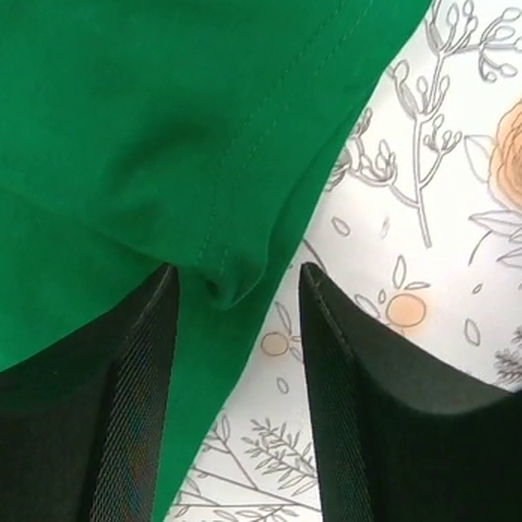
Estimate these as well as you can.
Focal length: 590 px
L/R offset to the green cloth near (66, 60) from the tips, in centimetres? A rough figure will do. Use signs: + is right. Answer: -4
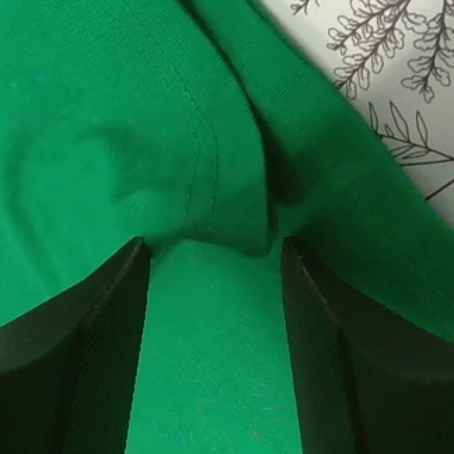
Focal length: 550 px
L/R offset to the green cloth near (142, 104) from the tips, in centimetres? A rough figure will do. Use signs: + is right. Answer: -2
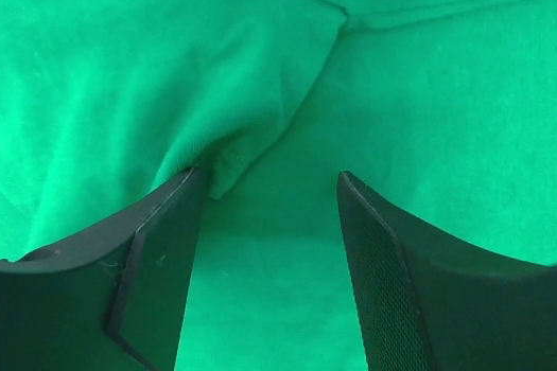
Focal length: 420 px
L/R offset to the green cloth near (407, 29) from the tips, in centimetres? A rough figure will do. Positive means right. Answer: 4
